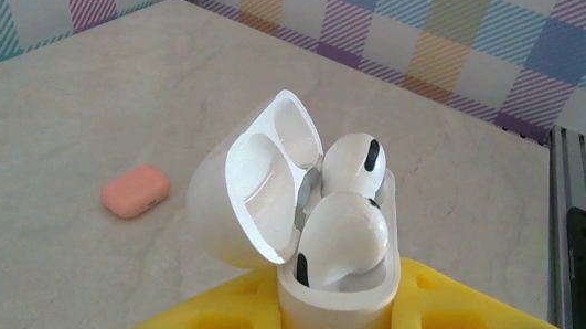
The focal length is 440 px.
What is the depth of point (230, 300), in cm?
7.0
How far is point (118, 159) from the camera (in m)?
0.463
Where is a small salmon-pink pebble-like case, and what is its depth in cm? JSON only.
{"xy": [142, 187], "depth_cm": 41.5}
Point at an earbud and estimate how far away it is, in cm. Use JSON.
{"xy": [345, 233], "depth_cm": 7.0}
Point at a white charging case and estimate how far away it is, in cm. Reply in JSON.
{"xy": [245, 187], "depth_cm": 7.2}
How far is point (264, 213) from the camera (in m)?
0.074
